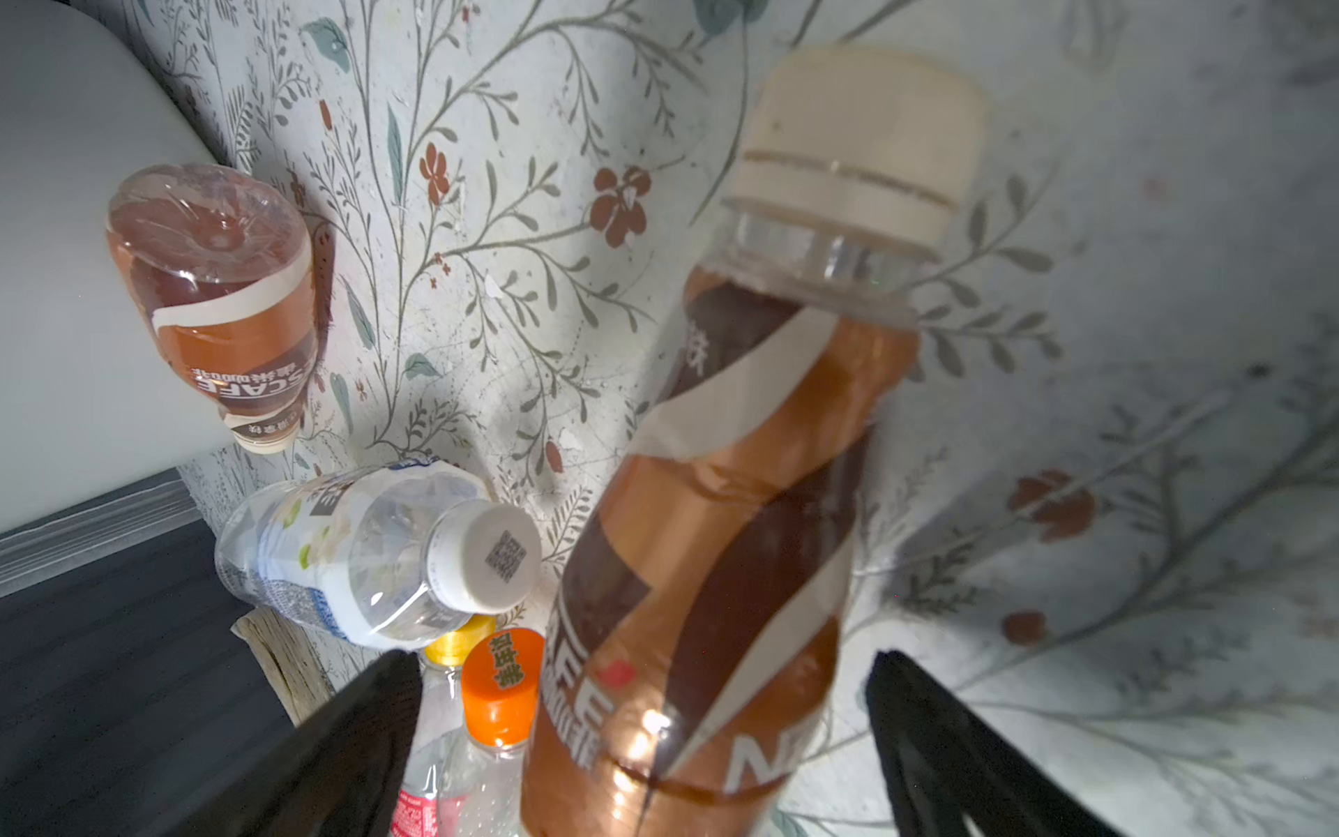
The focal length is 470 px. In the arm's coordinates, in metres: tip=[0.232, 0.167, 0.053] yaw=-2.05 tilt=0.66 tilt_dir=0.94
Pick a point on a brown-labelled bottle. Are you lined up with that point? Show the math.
Brown-labelled bottle: at (725, 448)
Going straight down, the gripper lands at: (640, 677)
Offset right in the image ≈ 0.013 m
Offset up in the image ≈ 0.049 m
Image right, in the arm's axes = (cos(yaw), sin(yaw)) = (cos(-2.05), sin(-2.05)) = (-0.461, -0.887)
Image up, in the arm's axes = (-sin(yaw), cos(yaw)) = (0.887, -0.461)
Move = offset right * image right + offset up * image up = 0.013 * (-0.461, -0.887) + 0.049 * (0.887, -0.461) = (0.037, -0.034) m
Target = tip + move = (0.232, 0.167) + (0.037, -0.034) = (0.269, 0.133) m
Length of the move = sqrt(0.037^2 + (-0.034)^2) = 0.050 m
Lined up (within 0.02 m)? 0.050 >= 0.02, so no
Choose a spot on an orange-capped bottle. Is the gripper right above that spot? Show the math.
Orange-capped bottle: at (500, 696)
Going straight down, the gripper lands at: (640, 677)
Offset right in the image ≈ -0.056 m
Offset up in the image ≈ -0.049 m
Image right, in the arm's axes = (cos(yaw), sin(yaw)) = (cos(-2.05), sin(-2.05)) = (-0.461, -0.887)
Image up, in the arm's axes = (-sin(yaw), cos(yaw)) = (0.887, -0.461)
Move = offset right * image right + offset up * image up = -0.056 * (-0.461, -0.887) + (-0.049) * (0.887, -0.461) = (-0.018, 0.072) m
Target = tip + move = (0.232, 0.167) + (-0.018, 0.072) = (0.214, 0.239) m
Length of the move = sqrt((-0.018)^2 + 0.072^2) = 0.074 m
Lined up (within 0.02 m)? 0.074 >= 0.02, so no
